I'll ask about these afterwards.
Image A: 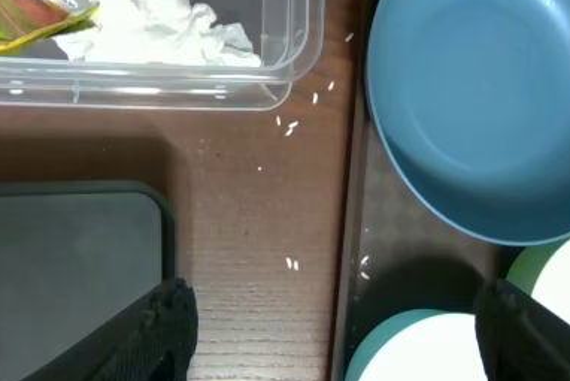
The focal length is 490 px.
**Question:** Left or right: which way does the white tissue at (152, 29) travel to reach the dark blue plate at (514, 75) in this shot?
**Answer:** right

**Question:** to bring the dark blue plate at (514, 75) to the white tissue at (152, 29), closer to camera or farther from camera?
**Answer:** closer

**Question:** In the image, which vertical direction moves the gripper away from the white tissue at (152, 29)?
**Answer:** down

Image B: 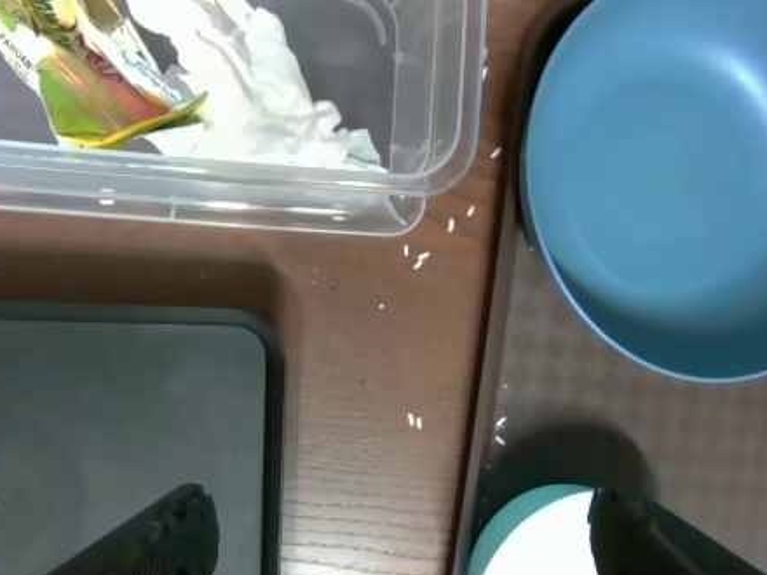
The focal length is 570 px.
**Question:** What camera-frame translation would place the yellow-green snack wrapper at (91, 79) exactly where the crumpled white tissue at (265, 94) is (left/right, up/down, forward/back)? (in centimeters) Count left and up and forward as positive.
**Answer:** -6.4, -0.3, 0.9

